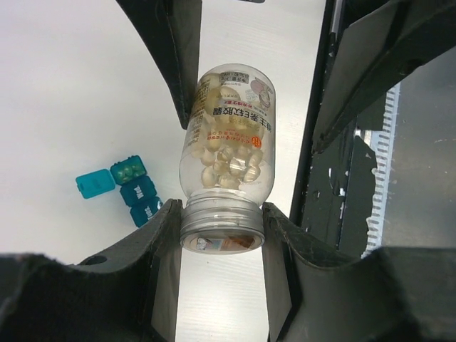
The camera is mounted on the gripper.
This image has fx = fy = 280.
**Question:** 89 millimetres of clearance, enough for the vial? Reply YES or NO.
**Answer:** YES

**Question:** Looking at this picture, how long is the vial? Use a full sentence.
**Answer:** From one end to the other, the vial is roughly 103 millimetres.

